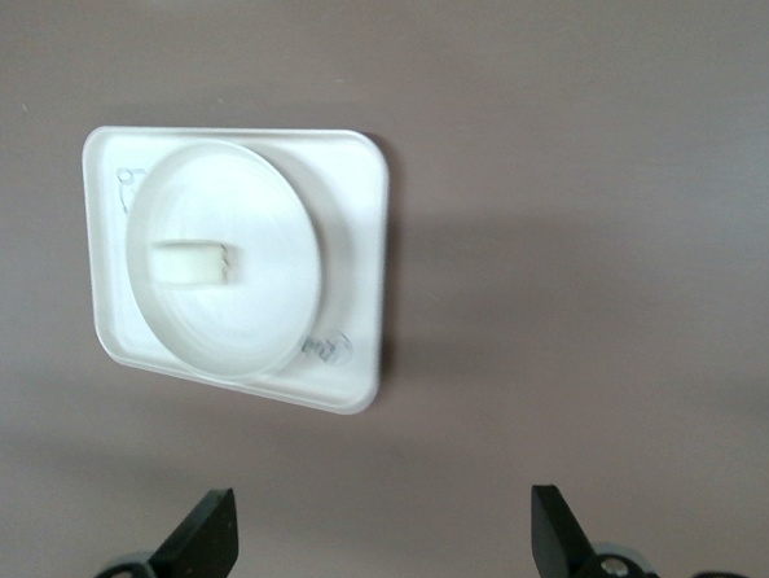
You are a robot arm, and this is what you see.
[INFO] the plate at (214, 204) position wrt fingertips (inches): 6.4 to the left; 4.8 up; 11.3 forward
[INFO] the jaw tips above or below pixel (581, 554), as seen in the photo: above
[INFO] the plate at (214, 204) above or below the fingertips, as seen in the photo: above
